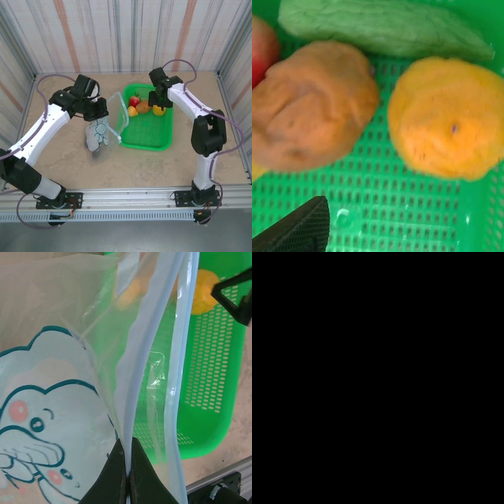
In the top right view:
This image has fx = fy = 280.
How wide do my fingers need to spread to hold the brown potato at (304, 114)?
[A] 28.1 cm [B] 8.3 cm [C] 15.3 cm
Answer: B
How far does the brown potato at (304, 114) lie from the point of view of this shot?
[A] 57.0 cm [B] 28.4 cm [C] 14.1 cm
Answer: C
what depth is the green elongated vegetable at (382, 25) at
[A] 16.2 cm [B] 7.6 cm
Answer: A
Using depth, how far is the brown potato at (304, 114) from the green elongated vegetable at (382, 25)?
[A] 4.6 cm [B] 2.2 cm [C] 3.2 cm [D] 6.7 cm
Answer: D
